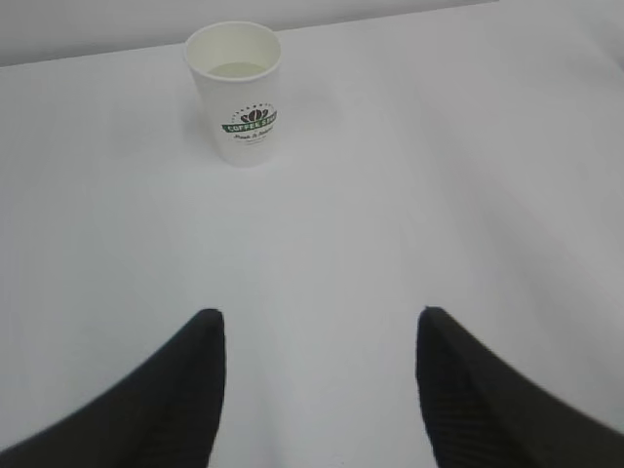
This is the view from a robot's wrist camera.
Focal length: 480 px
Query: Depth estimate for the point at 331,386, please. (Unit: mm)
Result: Maybe 345 millimetres.
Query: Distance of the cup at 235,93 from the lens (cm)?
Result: It's about 39.8 centimetres away.
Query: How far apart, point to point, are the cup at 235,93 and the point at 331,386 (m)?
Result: 0.244 metres or so.
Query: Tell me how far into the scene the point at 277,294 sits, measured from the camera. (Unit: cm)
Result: Looks like 39.1 centimetres.
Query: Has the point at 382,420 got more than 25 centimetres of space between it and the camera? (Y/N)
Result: Y
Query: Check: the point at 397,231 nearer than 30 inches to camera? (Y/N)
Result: Y
